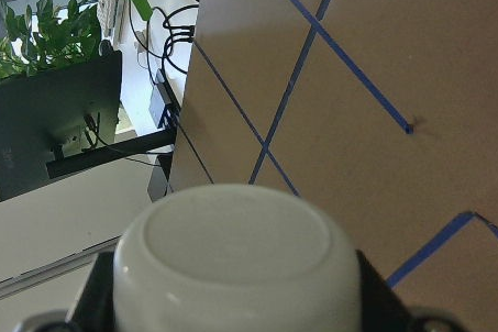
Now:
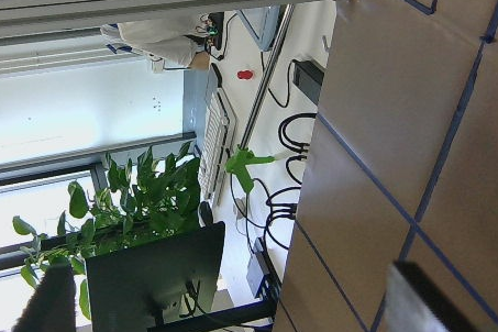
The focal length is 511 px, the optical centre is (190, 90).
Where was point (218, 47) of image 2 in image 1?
out of view
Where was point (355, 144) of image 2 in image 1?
out of view
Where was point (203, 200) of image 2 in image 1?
[104, 38]
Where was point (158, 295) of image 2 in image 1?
[56, 130]
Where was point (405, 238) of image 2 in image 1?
[305, 40]
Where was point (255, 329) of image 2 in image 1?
[158, 155]
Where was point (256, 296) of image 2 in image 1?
[159, 126]
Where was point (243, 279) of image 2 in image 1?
[145, 112]
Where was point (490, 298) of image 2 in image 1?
[387, 90]
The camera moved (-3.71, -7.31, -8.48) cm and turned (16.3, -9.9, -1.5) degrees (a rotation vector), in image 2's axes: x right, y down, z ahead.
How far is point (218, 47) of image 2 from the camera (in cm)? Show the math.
Same point in image 1: out of view, so can't triangulate
Depth ≈ 140.3 cm
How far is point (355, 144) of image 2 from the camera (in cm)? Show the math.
Same point in image 1: out of view, so can't triangulate
Depth ≈ 71.2 cm
